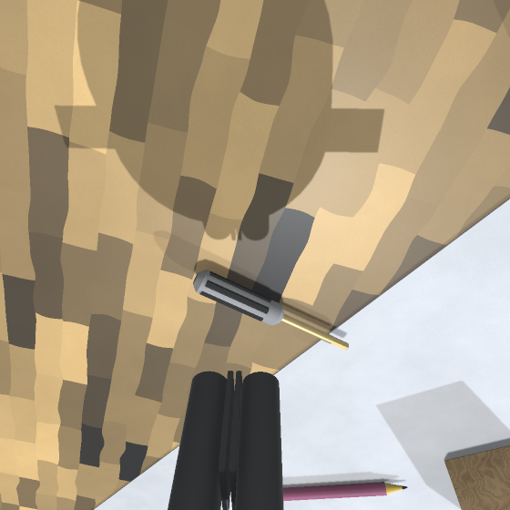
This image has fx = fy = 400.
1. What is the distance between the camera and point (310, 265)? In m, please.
About 0.201 m.
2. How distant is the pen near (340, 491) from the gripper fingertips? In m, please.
About 0.224 m.
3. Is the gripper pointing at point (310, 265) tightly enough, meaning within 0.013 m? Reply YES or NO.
NO.
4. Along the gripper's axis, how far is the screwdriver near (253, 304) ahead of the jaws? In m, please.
About 0.064 m.
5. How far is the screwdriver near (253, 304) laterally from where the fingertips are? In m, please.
Right: 0.005 m.
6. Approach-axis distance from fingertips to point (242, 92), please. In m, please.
About 0.078 m.
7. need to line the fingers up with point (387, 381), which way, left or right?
Right.
